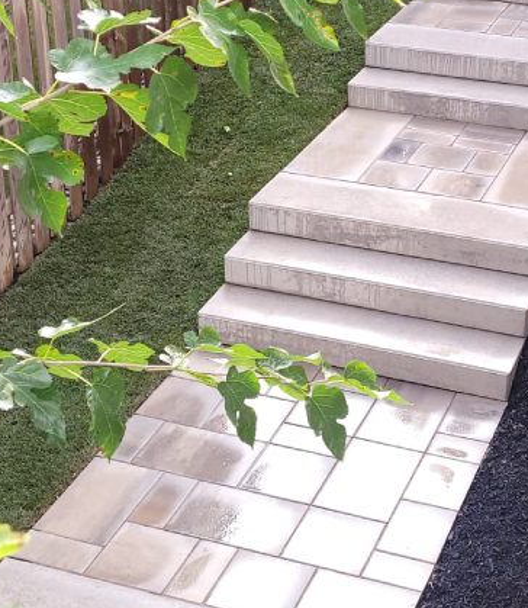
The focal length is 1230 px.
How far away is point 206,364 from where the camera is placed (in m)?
6.21

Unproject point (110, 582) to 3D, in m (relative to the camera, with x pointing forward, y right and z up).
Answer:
(4.85, -0.59, -1.07)

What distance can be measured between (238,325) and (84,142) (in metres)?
1.60

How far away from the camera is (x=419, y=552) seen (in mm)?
4939

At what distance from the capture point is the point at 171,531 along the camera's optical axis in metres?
5.13

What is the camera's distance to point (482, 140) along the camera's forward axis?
7.22m

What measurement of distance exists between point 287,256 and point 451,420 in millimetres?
1358

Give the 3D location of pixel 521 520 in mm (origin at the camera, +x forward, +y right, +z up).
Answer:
(5009, 1051, -883)

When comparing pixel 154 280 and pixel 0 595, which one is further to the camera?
pixel 154 280

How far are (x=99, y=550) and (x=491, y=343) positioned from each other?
214 cm

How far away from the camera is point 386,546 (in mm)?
4978

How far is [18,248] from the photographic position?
6606mm

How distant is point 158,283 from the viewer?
6595 millimetres

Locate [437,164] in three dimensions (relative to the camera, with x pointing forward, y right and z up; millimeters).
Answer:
(6951, 985, 792)

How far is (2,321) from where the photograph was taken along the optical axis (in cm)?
628

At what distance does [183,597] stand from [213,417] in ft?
4.21

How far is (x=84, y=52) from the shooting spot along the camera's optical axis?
2.10m

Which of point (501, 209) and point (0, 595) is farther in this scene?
point (501, 209)

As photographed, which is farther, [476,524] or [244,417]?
[476,524]

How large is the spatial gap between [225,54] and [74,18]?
4953 millimetres

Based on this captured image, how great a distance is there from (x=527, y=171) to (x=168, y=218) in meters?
2.04

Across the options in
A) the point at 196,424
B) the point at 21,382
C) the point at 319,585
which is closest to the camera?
the point at 21,382

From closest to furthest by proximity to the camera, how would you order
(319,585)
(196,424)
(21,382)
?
(21,382) → (319,585) → (196,424)
